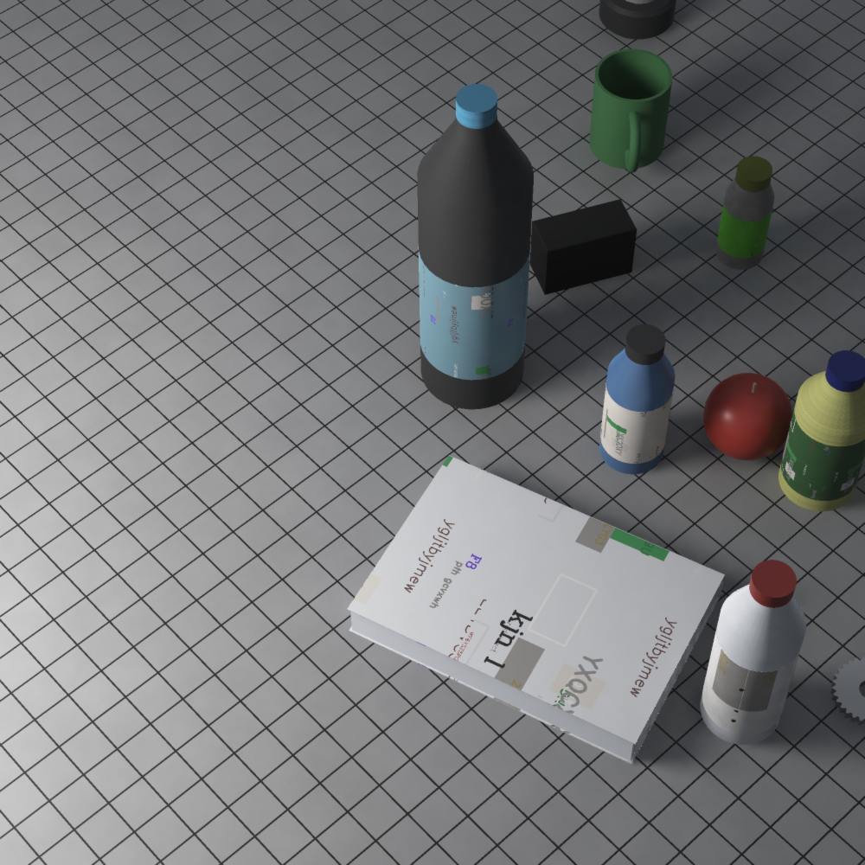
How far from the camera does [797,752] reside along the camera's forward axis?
137.3 centimetres

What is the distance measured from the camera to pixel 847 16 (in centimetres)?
185.7

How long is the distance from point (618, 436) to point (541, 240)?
210 millimetres

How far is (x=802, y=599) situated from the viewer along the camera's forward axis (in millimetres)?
1452

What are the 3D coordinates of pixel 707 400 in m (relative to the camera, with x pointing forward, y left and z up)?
(1.517, -0.223, 0.026)

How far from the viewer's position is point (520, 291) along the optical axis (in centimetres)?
147.3

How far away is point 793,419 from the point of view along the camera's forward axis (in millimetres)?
1453

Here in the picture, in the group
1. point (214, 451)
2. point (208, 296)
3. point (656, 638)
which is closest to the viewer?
point (656, 638)

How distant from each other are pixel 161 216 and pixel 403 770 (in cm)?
60.0

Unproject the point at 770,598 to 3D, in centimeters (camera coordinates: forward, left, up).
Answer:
(124.2, -22.5, -11.0)

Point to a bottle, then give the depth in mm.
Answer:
(827, 436), 1423 mm

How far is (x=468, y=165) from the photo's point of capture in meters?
1.362

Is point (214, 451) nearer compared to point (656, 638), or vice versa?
point (656, 638)

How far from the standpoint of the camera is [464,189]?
137.1cm

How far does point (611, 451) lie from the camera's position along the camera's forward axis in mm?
1512

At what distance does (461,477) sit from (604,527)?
4.75 inches

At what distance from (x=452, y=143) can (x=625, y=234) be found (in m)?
0.293

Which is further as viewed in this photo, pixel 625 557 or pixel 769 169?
pixel 769 169
